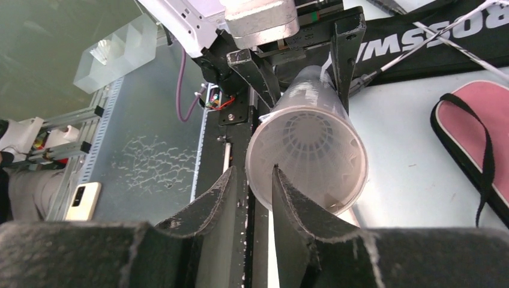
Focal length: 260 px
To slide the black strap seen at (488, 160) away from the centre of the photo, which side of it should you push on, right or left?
Left
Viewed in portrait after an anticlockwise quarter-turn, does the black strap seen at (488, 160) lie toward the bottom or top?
Top
